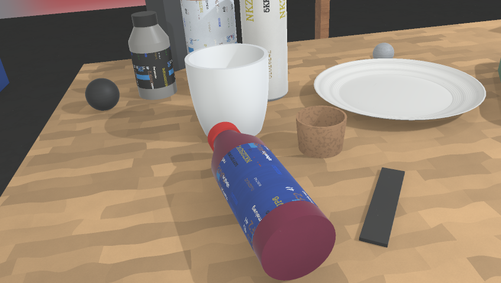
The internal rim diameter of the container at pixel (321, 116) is 4.3 centimetres.
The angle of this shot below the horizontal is 29 degrees.
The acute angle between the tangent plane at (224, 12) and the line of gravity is 0 degrees.
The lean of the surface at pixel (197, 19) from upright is 0 degrees.
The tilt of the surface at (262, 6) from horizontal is 90 degrees.
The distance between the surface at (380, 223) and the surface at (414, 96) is 23.7 centimetres.
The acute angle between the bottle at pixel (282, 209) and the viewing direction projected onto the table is 18 degrees.
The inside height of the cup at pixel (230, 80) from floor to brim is 7.6 centimetres.
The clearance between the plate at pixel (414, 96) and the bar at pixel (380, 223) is 7.3 centimetres.
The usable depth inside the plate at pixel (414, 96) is 1.2 centimetres.
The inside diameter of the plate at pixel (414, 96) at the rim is 18.8 centimetres.
